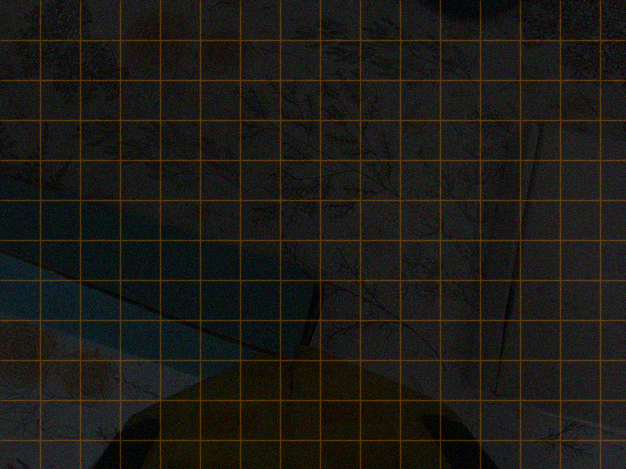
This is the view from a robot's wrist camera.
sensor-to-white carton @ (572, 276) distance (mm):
188
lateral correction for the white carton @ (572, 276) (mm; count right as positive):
+130
